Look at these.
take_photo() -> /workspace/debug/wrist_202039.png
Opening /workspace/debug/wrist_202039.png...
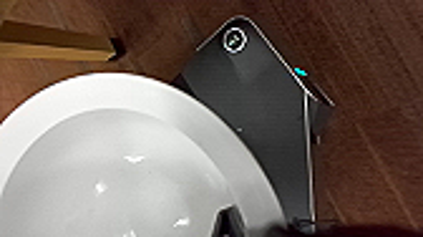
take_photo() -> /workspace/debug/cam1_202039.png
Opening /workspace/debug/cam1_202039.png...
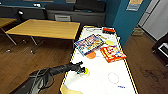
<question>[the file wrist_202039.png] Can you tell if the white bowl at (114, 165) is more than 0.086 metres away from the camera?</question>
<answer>yes</answer>
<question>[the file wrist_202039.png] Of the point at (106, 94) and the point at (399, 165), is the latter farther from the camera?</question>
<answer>yes</answer>
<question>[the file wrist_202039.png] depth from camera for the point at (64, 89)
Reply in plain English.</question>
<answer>Depth: 0.157 metres.</answer>
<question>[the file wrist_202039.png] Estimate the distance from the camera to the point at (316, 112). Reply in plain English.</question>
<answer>0.474 metres.</answer>
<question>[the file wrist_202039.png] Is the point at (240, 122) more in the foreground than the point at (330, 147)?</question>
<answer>yes</answer>
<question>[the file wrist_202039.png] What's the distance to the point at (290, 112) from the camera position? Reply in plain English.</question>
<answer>Roughly 0.487 metres from the viewpoint.</answer>
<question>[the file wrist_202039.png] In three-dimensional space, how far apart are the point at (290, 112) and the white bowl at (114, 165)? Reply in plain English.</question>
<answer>roughly 0.403 metres</answer>
